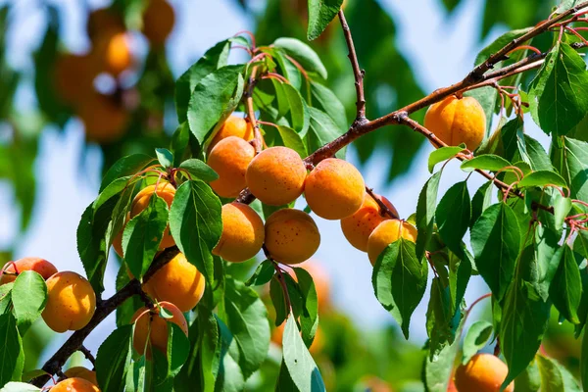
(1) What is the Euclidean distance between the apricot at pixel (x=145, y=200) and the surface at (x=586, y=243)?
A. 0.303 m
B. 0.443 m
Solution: A. 0.303 m
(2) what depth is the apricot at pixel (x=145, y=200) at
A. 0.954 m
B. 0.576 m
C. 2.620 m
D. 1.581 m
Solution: A. 0.954 m
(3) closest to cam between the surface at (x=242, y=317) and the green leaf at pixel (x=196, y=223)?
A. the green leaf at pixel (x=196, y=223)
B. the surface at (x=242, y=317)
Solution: A. the green leaf at pixel (x=196, y=223)
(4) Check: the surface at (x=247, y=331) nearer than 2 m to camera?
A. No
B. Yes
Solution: B. Yes
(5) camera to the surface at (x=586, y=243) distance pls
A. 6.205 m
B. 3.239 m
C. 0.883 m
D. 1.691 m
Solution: C. 0.883 m
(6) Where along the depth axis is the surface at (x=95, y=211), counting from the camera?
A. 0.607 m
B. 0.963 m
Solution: B. 0.963 m
